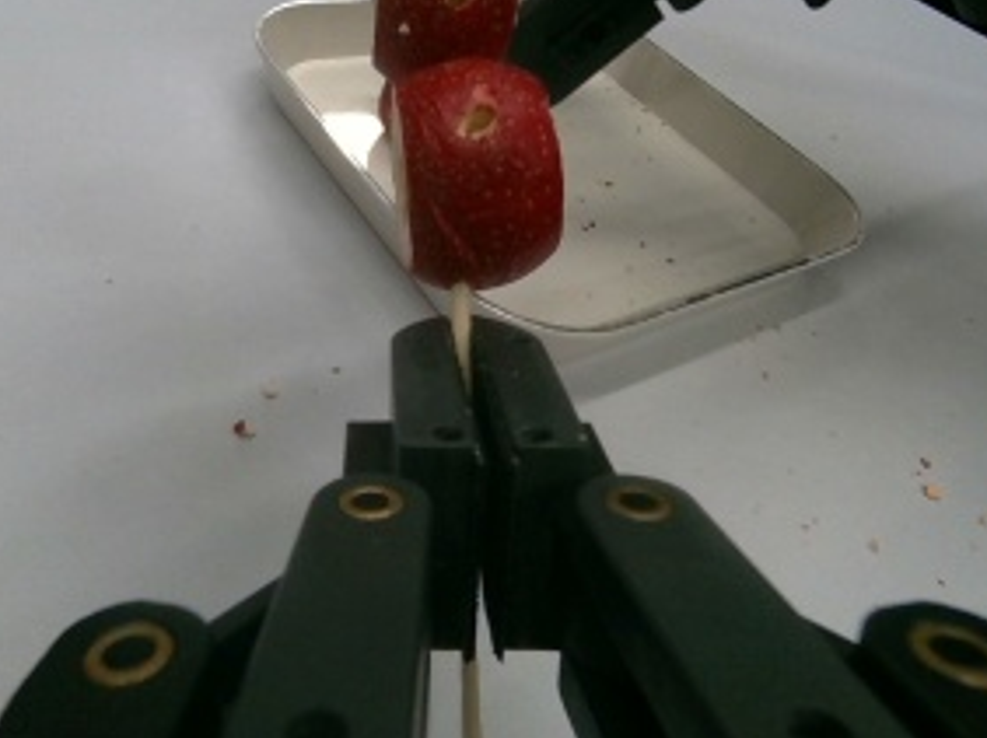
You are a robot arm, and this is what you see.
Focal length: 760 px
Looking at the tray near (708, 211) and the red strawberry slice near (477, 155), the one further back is the tray.
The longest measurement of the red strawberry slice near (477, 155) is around 2.7 cm.
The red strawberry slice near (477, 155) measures 1.9 cm across.
